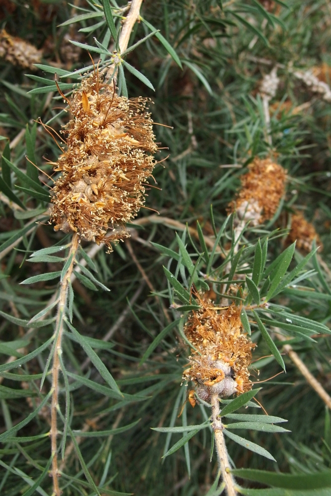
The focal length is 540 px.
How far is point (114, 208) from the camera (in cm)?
24.9
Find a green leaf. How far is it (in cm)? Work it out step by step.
Position in the image: (94, 358)
Edges: (64, 318), (121, 395)
Size in pixels = √((121 − 64)² + (395 − 318)²) = 96 px
True size ≈ 4.3 cm
Distance from the camera = focal length × true size / size in pixels = 540 × 4.3 / 96 = 24.2 cm
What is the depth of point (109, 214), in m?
0.25
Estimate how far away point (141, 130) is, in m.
0.26
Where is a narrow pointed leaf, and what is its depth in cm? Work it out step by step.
Position in the image: (269, 341)
Edges: (253, 310), (284, 369)
Size in pixels = √((284 − 253)² + (369 − 310)²) = 67 px
True size ≈ 3.0 cm
Distance from the camera = focal length × true size / size in pixels = 540 × 3.0 / 67 = 24.2 cm
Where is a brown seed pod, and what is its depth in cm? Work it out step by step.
Position in the image: (103, 162)
Edges: (91, 239), (113, 89)
Size in pixels = √((113 − 91)² + (239 − 89)²) = 152 px
True size ≈ 6.8 cm
Distance from the camera = focal length × true size / size in pixels = 540 × 6.8 / 152 = 24.2 cm
